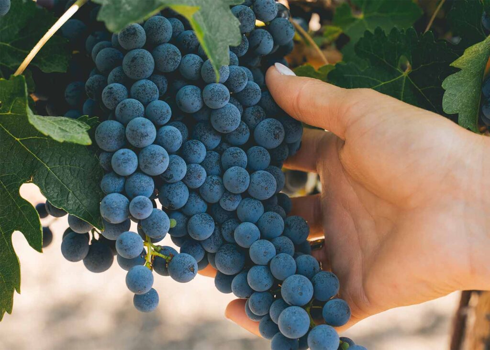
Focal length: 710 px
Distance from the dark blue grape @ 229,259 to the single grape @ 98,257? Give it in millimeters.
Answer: 61 mm
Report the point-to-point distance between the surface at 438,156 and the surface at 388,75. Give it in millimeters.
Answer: 71 mm
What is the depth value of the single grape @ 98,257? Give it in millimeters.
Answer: 316 mm
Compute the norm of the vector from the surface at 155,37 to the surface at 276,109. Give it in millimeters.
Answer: 67 mm
